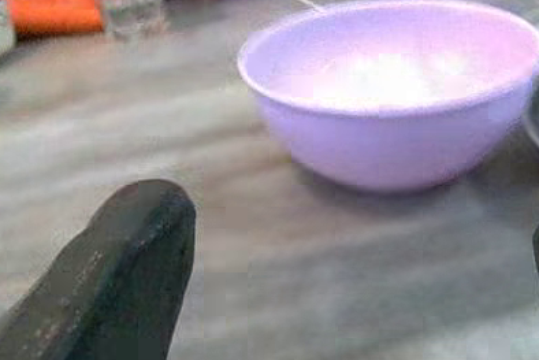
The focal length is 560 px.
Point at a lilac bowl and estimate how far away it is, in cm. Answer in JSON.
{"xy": [390, 89], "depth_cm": 30.5}
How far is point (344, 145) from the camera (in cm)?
23.0
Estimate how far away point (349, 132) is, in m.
0.221
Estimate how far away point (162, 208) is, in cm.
8.7
